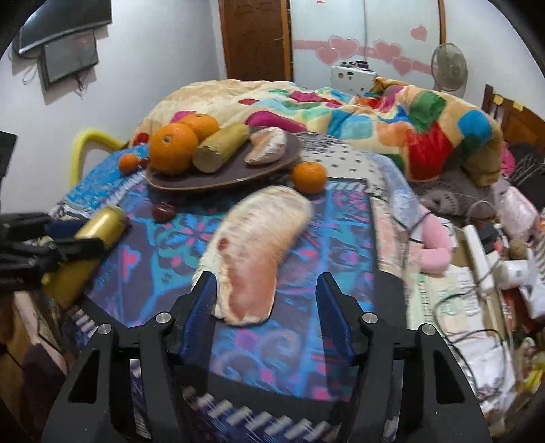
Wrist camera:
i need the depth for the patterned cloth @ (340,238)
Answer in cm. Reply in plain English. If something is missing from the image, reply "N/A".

About 15.1 cm.

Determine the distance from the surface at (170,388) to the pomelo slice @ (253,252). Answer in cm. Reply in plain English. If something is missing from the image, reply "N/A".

Around 9.4 cm, point to point.

